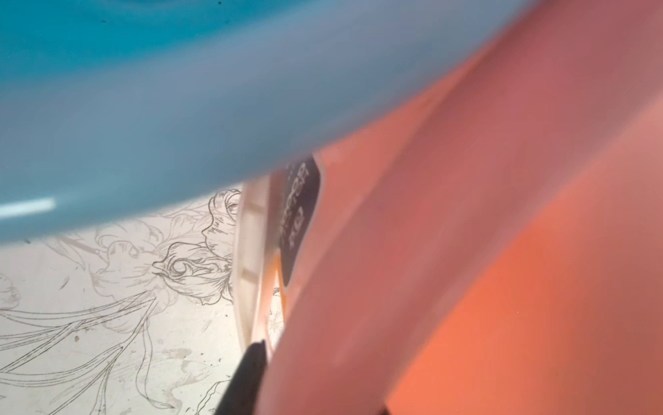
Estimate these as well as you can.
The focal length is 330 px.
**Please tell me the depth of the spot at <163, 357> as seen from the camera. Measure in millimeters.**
244

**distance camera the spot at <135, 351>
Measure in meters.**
0.235

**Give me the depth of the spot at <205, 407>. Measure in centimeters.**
27.3

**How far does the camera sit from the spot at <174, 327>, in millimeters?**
240

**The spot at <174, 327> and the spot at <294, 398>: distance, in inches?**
8.6

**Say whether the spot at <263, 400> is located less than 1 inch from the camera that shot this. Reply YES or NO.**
NO.

